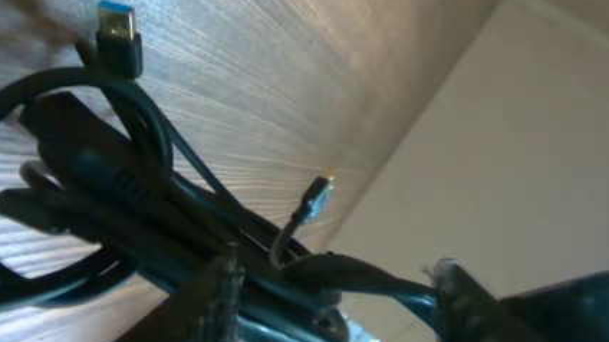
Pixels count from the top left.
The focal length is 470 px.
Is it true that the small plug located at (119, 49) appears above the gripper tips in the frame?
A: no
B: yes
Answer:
B
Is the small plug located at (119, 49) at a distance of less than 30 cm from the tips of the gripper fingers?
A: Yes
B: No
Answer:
A
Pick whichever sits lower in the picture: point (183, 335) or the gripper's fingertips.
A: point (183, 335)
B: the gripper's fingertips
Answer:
A
